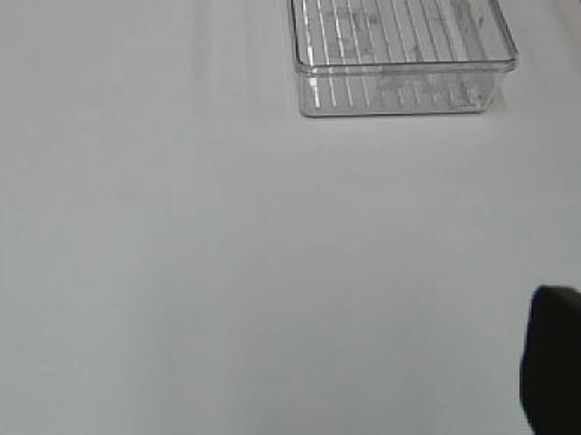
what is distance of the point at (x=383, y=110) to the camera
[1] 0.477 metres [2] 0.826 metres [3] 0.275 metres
1

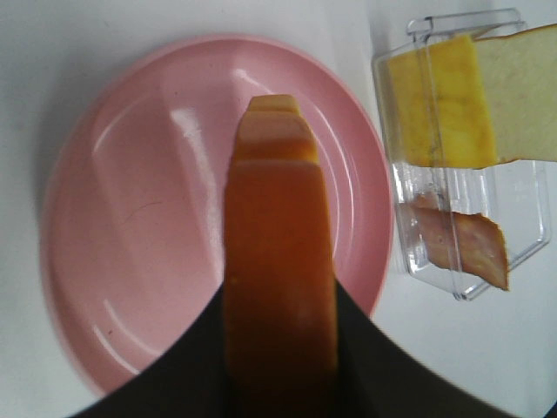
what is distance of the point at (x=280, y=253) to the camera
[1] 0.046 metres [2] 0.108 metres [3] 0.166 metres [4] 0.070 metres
4

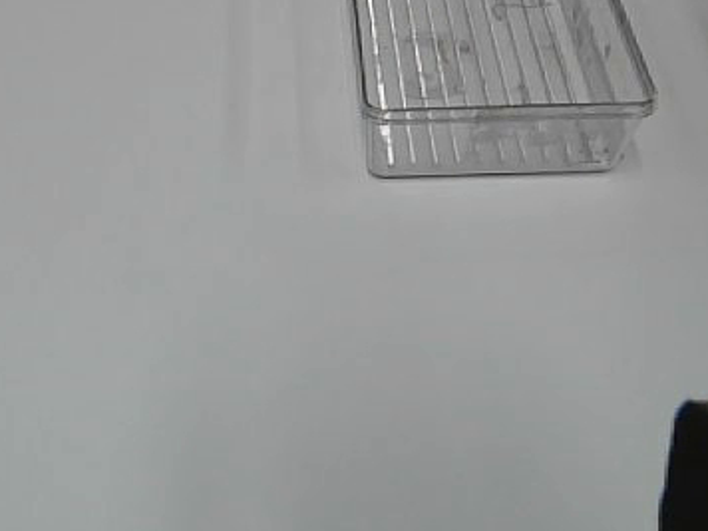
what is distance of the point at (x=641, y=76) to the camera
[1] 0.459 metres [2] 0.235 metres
1

